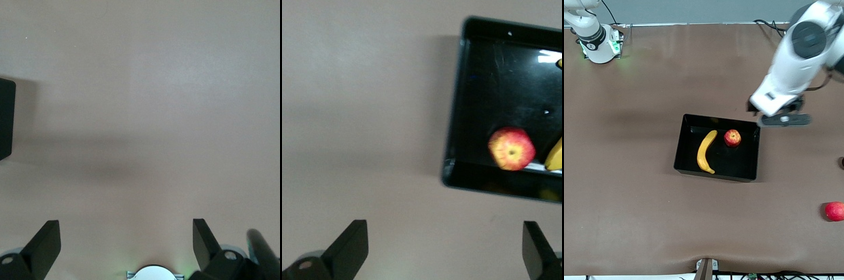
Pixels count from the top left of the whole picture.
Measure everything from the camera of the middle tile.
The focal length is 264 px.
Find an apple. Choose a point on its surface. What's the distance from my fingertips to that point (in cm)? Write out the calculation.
Where the fingertips would meet: pixel (444, 235), depth ≈ 16.4 cm
Apple: pixel (511, 149), depth ≈ 40.5 cm
Forward = object depth − fingertip depth = 40.5 − 16.4 = 24.1 cm
Right of the fingertips ≈ 8.8 cm
Down from the fingertips ≈ -4.1 cm
Straight-line distance = √(forward² + right² + down²) = √(24.1² + 8.8² + (-4.1)²) = 26.0 cm
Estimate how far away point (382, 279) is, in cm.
55.3
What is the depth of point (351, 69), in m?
0.453
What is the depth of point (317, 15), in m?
0.435
